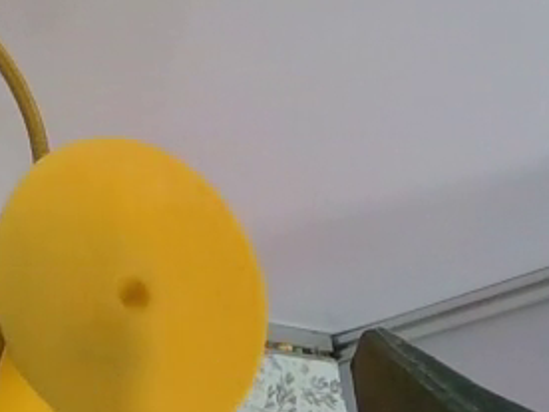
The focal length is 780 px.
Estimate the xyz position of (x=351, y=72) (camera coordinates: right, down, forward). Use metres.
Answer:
(0.039, -0.070, 0.422)

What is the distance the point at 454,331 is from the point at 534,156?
385mm

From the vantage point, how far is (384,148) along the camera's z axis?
0.514 m

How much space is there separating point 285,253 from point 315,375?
0.261m

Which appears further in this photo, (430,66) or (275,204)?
(275,204)

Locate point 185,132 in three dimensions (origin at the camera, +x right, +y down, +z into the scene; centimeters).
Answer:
(-5.2, -4.2, 44.4)

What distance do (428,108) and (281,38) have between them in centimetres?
12.9

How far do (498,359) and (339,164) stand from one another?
451mm

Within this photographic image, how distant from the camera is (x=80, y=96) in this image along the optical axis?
1.279 feet

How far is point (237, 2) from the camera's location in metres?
0.349

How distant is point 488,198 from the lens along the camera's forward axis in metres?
0.630

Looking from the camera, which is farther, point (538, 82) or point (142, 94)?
point (538, 82)

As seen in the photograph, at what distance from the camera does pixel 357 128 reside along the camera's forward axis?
480 millimetres

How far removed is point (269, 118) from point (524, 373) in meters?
0.541

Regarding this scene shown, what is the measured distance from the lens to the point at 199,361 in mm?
170

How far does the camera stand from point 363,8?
0.374 meters

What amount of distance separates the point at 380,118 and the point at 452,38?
77 millimetres

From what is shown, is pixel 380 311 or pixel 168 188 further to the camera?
pixel 380 311

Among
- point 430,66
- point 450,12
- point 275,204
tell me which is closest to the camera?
point 450,12

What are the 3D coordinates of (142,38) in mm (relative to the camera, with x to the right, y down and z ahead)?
(-62, -77, 358)

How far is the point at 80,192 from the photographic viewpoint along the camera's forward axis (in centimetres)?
16.7

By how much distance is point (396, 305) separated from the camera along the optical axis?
0.887 m

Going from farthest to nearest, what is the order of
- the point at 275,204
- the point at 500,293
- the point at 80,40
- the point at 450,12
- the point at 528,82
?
the point at 500,293 > the point at 275,204 > the point at 528,82 > the point at 450,12 > the point at 80,40
